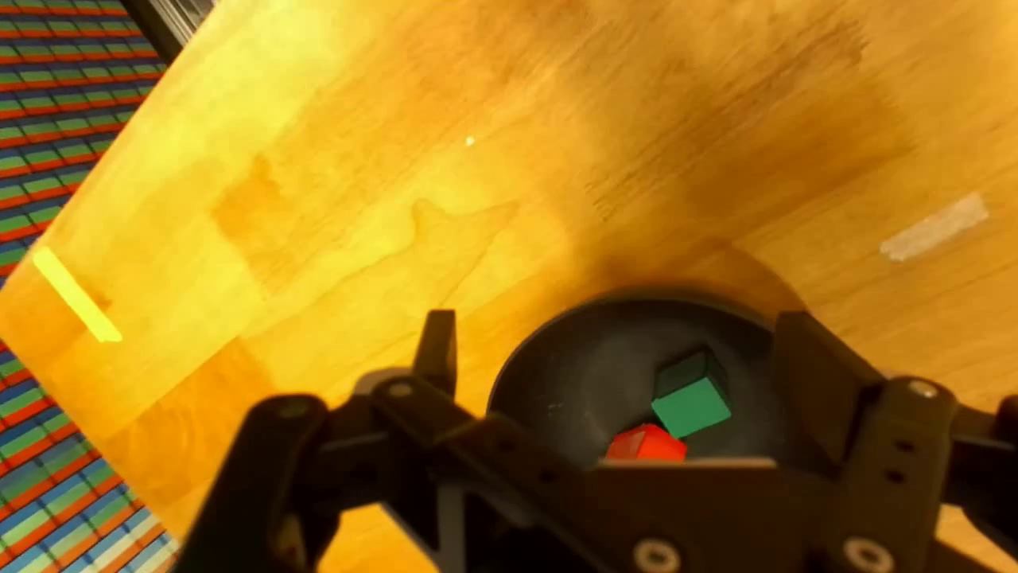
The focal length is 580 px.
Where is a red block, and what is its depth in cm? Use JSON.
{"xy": [649, 443], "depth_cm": 30.5}
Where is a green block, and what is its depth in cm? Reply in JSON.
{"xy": [690, 407], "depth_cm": 28.5}
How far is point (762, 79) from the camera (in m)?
0.26
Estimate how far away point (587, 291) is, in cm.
32.1
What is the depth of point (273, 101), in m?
0.34
